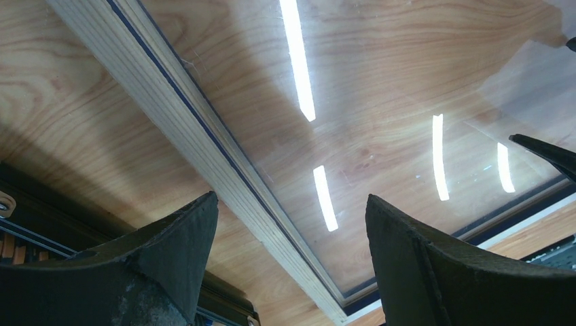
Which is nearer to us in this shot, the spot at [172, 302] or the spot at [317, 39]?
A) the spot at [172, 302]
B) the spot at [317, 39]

A) the spot at [172, 302]

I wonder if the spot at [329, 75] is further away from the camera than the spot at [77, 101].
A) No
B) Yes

B) Yes

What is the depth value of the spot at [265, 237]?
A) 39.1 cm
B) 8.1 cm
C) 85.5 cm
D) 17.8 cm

D) 17.8 cm

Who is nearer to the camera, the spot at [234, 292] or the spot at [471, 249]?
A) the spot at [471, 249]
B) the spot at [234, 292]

A) the spot at [471, 249]

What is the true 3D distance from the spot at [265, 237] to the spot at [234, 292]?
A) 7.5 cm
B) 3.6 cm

A) 7.5 cm

